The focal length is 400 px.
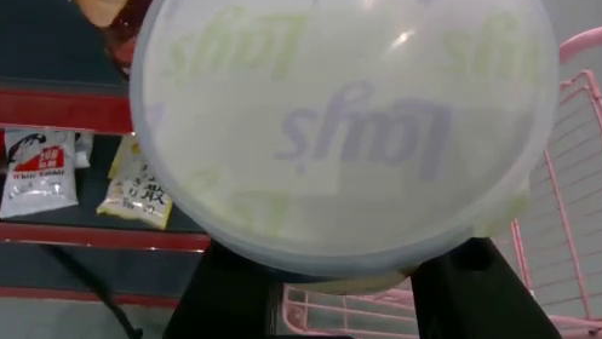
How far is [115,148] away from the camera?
81.5 centimetres

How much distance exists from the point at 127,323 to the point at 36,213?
0.492 metres

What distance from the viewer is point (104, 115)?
1.213ft

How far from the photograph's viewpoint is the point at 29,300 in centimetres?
112.3

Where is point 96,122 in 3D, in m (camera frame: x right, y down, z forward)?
(-0.191, -0.044, 0.374)

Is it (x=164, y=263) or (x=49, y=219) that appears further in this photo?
(x=164, y=263)

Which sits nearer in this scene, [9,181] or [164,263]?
[9,181]

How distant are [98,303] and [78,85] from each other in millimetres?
959

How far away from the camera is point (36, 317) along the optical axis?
1107 mm

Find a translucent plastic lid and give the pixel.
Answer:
(344,104)

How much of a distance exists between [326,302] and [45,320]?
77.7 cm

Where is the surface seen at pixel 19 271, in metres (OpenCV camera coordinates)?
(-0.779, 0.284, 1.114)

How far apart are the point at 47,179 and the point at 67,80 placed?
0.475 metres

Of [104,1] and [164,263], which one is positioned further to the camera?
[164,263]

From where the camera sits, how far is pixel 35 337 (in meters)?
1.090

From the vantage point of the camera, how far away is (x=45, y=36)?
0.393 m

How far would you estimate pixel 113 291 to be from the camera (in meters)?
1.100

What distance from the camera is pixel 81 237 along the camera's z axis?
76.2 centimetres
